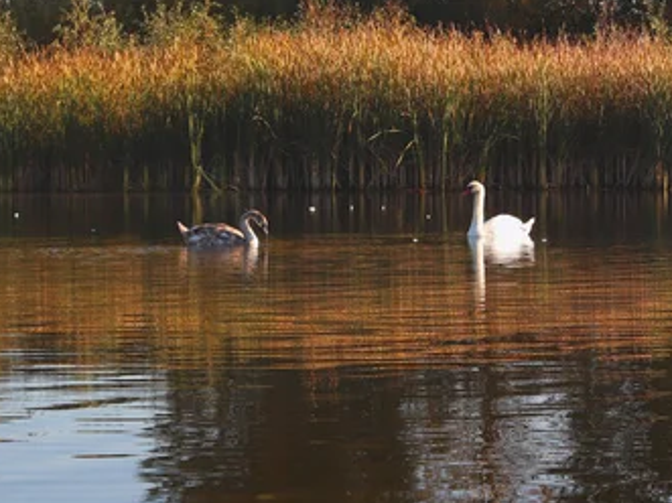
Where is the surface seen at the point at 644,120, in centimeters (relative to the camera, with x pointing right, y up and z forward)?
(417, 177, 2746)

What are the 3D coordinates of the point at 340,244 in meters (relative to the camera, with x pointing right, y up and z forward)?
(0.04, 0.06, 17.83)

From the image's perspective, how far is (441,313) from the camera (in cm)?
1202

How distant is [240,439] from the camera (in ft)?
24.7

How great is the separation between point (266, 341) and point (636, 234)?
8.78 metres

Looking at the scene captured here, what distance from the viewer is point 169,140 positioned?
93.3 ft

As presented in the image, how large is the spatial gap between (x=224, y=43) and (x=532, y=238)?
44.5ft

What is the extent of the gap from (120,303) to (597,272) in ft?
12.4

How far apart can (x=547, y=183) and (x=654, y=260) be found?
39.5 ft

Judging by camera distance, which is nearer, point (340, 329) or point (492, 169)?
point (340, 329)

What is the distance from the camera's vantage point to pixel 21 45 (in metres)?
33.1

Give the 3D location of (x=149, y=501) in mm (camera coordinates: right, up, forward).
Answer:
(-594, -796, 6452)

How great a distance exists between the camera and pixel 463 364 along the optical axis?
9.53 meters

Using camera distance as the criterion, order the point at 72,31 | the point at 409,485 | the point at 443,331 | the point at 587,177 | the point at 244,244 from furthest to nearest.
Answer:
the point at 72,31 → the point at 587,177 → the point at 244,244 → the point at 443,331 → the point at 409,485

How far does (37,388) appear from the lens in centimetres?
894

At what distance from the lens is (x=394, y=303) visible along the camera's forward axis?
1263 cm

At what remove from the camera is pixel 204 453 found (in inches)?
285

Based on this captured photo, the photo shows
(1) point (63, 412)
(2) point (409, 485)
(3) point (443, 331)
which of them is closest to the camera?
(2) point (409, 485)

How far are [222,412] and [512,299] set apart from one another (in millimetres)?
5029

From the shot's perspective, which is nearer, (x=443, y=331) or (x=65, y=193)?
(x=443, y=331)

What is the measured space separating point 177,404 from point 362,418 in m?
0.85

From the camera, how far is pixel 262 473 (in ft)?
22.6

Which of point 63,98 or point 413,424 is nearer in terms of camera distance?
point 413,424
